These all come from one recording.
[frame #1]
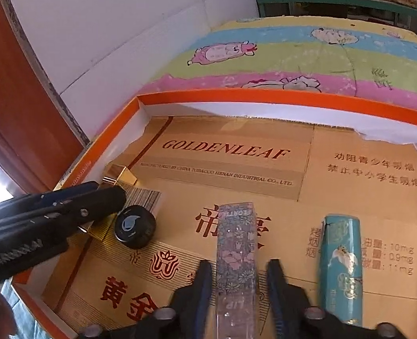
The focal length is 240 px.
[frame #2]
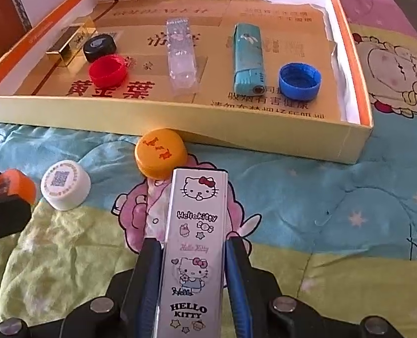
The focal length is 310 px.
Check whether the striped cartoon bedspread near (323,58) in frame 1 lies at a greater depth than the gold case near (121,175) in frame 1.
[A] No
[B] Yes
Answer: B
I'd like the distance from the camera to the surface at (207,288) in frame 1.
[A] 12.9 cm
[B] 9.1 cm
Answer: B
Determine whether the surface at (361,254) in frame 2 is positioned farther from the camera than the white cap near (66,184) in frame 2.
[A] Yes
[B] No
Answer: B
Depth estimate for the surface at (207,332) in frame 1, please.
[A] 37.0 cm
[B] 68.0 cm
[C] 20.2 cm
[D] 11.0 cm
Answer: D
